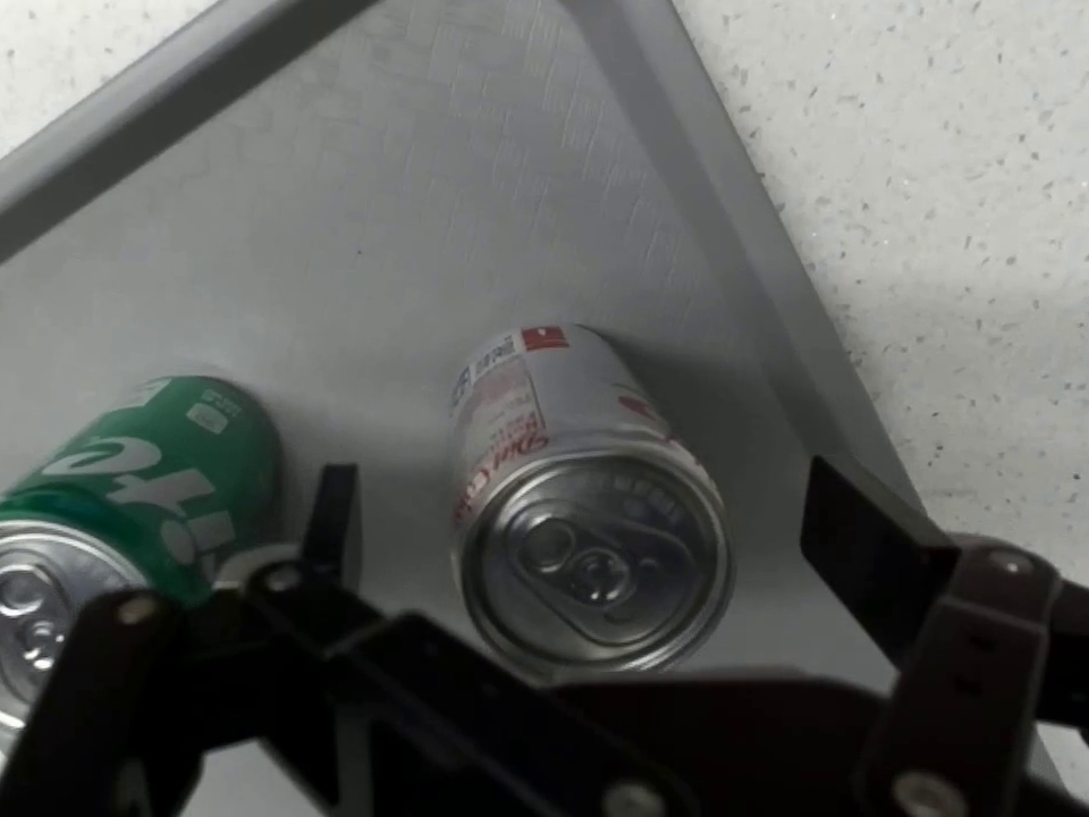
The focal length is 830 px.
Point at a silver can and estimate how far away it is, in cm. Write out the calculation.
Position in the image: (593, 557)
Endpoints: (453, 511), (714, 485)
Span in pixels = sqrt((714 - 453)^2 + (511 - 485)^2) = 262 px
Physical span: about 5.1 cm
Depth = focal length * physical span / span in pixels = 830 * 5.1 / 262 = 16.2 cm
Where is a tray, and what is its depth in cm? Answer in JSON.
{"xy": [286, 230], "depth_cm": 24.8}
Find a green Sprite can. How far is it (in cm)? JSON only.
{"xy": [144, 503], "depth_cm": 18.1}
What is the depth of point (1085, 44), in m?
0.229
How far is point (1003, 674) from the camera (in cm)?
8.3
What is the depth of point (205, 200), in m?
0.246
